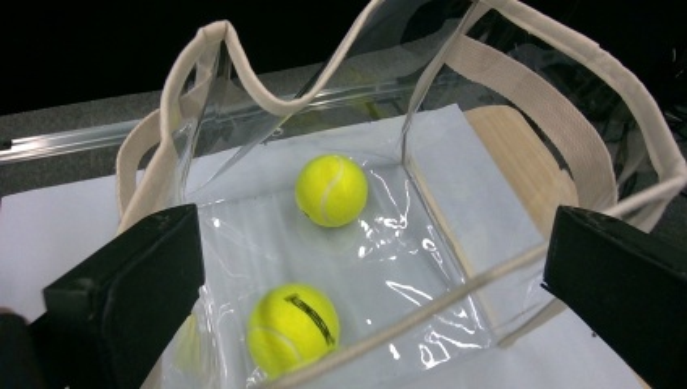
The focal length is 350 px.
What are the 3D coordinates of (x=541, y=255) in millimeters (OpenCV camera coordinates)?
(67, 20, 118)

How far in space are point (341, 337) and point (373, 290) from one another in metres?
0.050

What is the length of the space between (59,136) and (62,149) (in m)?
0.064

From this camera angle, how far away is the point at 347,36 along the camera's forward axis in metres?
0.192

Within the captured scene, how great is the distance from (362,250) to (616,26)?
4.277 ft

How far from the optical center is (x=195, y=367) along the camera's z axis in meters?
0.271

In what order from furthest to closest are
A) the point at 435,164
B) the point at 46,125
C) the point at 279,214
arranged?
the point at 46,125 → the point at 435,164 → the point at 279,214

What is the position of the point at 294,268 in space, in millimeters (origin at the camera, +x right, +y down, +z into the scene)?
(-44, 67, 323)

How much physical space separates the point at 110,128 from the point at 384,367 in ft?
4.512

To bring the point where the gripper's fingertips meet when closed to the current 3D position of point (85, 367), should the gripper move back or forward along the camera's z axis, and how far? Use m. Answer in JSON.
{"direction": "back", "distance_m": 0.059}

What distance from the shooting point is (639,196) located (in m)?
0.134

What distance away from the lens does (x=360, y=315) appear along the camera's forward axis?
306 millimetres

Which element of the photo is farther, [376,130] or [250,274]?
[376,130]

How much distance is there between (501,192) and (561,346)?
0.511 feet

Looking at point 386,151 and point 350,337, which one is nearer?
point 350,337

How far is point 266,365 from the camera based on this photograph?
0.237m

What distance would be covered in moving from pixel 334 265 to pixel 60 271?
9.54 inches

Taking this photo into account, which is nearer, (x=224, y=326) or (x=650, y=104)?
(x=650, y=104)

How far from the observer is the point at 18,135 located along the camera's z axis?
123.8 cm

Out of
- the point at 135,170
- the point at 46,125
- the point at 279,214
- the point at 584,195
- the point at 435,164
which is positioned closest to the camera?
the point at 135,170

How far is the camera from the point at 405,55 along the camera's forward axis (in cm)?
25.6

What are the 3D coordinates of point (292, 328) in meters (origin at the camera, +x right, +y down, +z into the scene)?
(-0.033, 0.090, 0.237)

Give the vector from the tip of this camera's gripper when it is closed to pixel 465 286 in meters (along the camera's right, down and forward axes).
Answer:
(0.031, 0.021, 0.001)

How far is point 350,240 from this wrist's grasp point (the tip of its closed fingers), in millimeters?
232

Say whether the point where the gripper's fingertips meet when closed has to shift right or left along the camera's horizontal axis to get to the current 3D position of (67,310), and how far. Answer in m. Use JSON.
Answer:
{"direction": "left", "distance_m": 0.049}

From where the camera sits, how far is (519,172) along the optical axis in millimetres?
409

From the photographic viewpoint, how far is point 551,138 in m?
0.241
